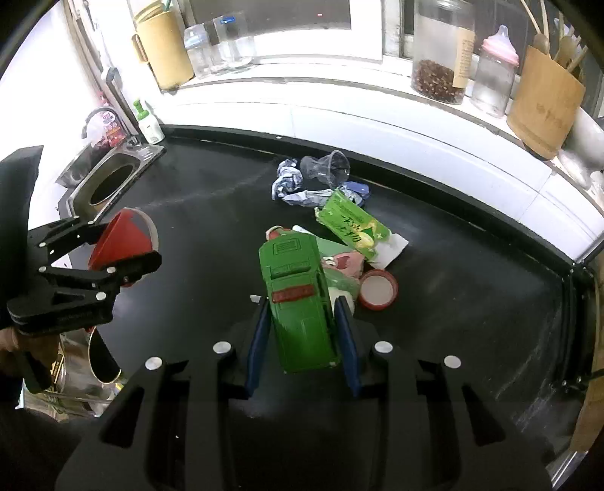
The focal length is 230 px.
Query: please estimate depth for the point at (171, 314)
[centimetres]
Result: 30.5
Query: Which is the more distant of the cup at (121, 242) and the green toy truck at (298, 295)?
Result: cup
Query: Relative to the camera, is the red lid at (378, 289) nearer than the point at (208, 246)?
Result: yep
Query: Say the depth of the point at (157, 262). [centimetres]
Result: 16.1
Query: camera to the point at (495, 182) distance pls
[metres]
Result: 0.256
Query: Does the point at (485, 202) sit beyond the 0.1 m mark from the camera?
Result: yep
